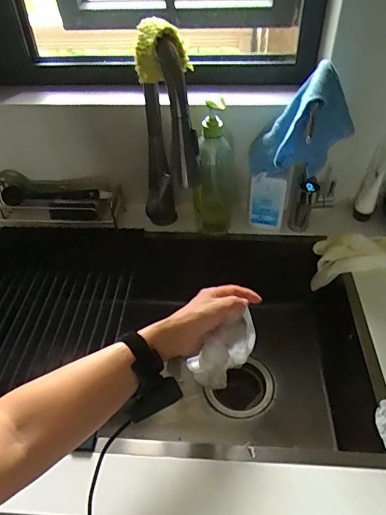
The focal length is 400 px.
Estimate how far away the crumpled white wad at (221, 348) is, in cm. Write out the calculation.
Endpoints: (252, 320), (196, 381)
True span ~ 12.6 cm
Span in the image = sqrt((252 - 196)**2 + (381 - 320)**2) = 83 px
Depth = focal length * true span / span in the image = 400 * 12.6 / 83 = 60.7 cm
